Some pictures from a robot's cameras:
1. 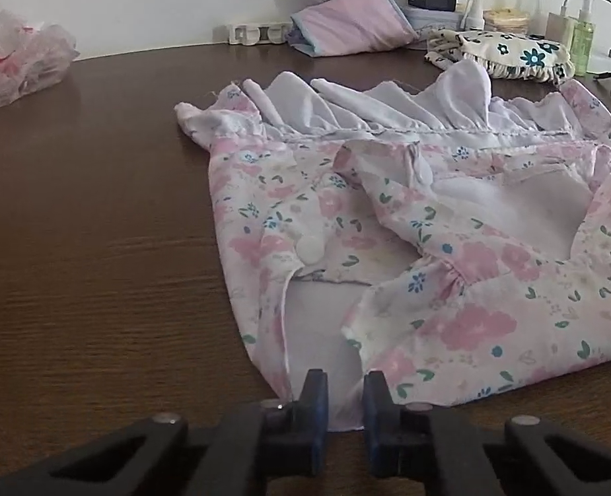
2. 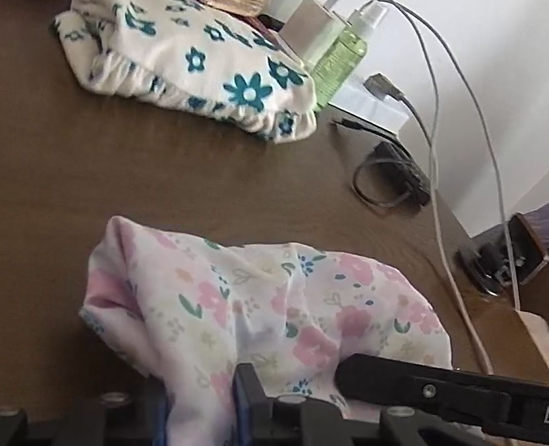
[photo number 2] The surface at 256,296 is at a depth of 0.170 m.
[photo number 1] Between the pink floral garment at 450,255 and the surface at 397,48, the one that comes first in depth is the pink floral garment at 450,255.
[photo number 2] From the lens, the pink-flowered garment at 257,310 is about 0.167 m away.
